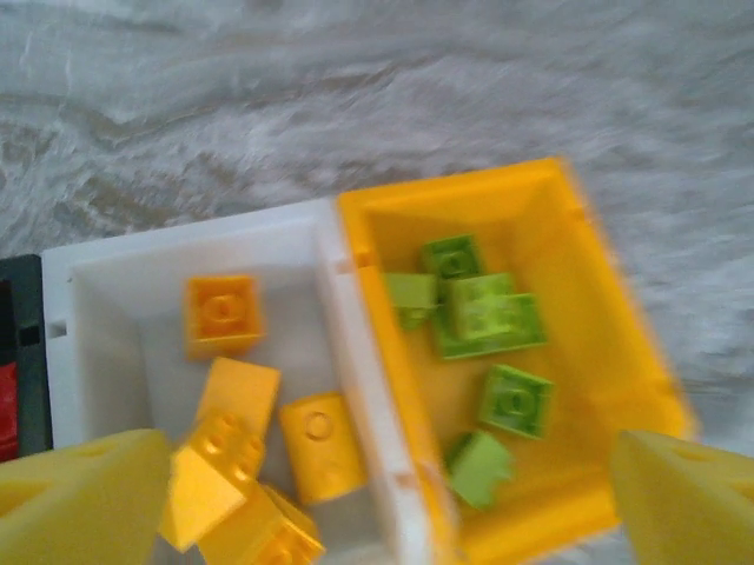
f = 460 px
If someone viewed this photo upside down, would the lime green flat-lying brick at (412, 293) look lower than the orange-yellow brick at (218, 462) to them? Return JSON.
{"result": "yes"}
If image x increased to the left instead, would the x of the orange-yellow brick at (218, 462) minus the x of the lime green flat-lying brick at (412, 293) be negative or positive? Return JSON.
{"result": "positive"}
To protect a centred gripper from the orange-yellow container at (524, 212), on which side should a bumper pad go, left or right? Return JSON.
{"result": "right"}
After applying np.flipud to the image, which would appear lower, the lime green lego at (516, 397) or the lime green flat-lying brick at (412, 293)? Return JSON.
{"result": "the lime green flat-lying brick"}
To approach the lime green lego at (516, 397) from its side facing away from the gripper, should you come in from the left or right, in the camera's view? Return JSON.
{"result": "right"}
Which half, top or bottom, does the lime green lego at (516, 397) occupy after the frame is given a three-quarter turn anticlockwise? Return JSON.
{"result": "bottom"}
